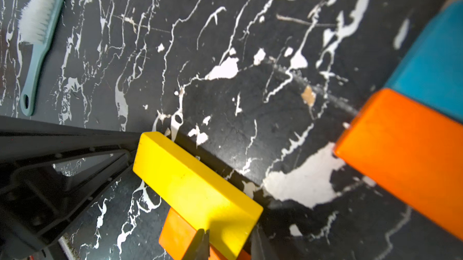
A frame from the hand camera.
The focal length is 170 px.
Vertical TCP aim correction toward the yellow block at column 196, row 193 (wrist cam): up
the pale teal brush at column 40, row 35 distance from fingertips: 26.7 cm
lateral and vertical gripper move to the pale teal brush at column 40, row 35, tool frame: left by 20.2 cm, up by 9.7 cm
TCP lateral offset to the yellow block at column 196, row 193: left by 1.8 cm
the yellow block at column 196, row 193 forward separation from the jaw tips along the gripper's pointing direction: 0.7 cm
